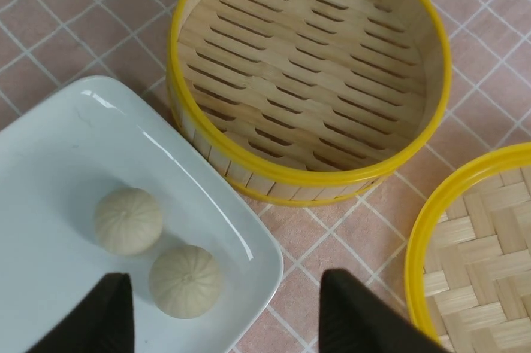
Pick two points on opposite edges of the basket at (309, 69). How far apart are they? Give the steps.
Physical size ~ 22.1 cm
Opposite edges: (167, 75), (450, 75)
Size in the image = 450 - 167 = 283 px
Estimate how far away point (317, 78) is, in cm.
46.5
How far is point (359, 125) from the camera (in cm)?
44.9
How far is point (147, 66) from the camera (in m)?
0.487
